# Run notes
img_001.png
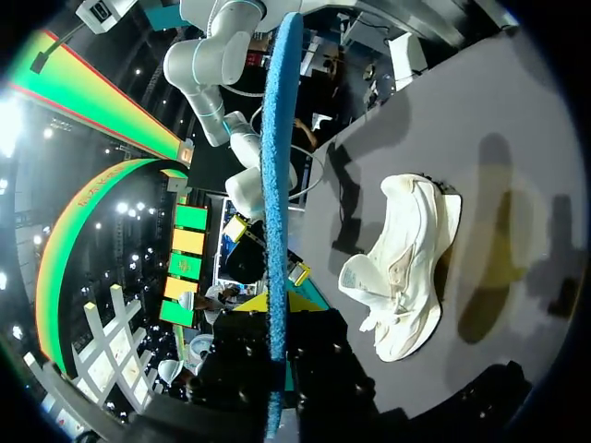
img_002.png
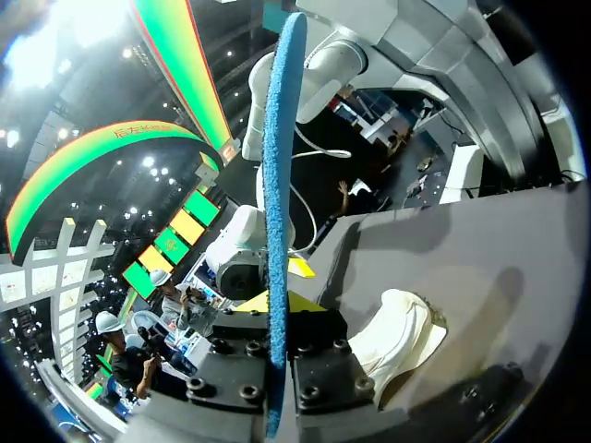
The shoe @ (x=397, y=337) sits 178 mm from the camera.
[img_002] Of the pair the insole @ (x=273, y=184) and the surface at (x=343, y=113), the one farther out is the surface at (x=343, y=113).
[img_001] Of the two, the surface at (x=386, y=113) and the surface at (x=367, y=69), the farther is the surface at (x=367, y=69).
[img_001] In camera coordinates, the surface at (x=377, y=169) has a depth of 434 mm.
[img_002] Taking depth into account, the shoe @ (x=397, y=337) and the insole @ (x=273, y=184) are 233 mm apart.
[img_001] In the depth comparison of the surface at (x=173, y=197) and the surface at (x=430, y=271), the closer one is the surface at (x=430, y=271).
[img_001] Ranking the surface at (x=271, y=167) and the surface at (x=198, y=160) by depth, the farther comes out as the surface at (x=198, y=160).
